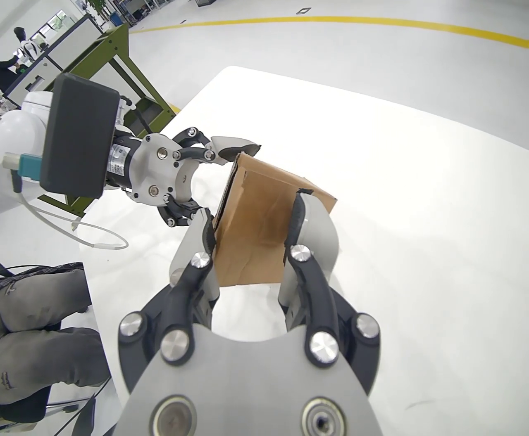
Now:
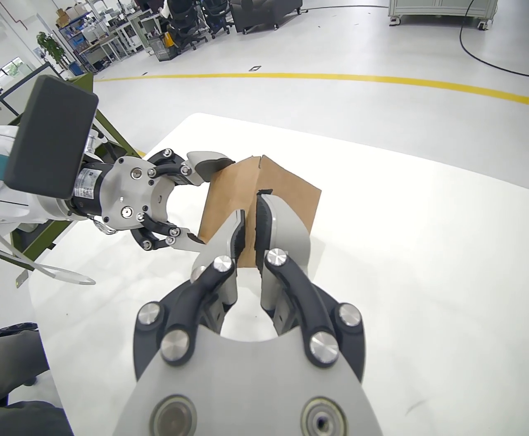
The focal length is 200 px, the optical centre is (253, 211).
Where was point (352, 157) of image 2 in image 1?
[404, 126]
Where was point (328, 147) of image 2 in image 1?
[375, 112]
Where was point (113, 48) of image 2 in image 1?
out of view
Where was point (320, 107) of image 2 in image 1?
[375, 60]
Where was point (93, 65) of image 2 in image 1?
[133, 14]
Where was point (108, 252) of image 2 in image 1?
[142, 208]
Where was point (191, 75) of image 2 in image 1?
[231, 22]
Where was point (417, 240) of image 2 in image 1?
[465, 237]
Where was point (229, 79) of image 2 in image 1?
[272, 25]
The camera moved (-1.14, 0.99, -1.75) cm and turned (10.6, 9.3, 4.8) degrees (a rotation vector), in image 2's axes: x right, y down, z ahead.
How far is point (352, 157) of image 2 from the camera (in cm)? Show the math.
Same point in image 1: (404, 126)
Lens distortion: too large to triangulate
Depth ≈ 32.0 cm
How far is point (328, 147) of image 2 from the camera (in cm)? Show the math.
Same point in image 1: (375, 112)
Lens distortion: too large to triangulate
Depth ≈ 34.7 cm
